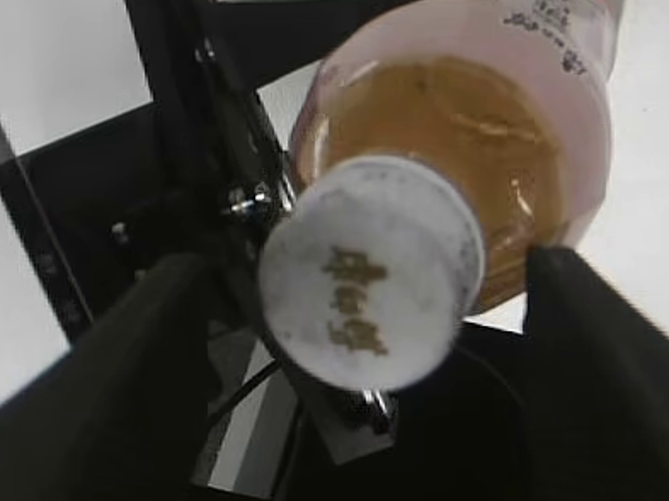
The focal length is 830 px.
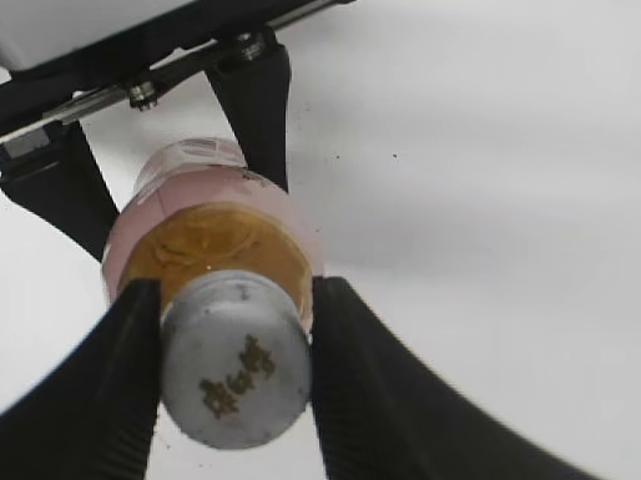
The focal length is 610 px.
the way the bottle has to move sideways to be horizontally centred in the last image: right.
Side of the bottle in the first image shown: right.
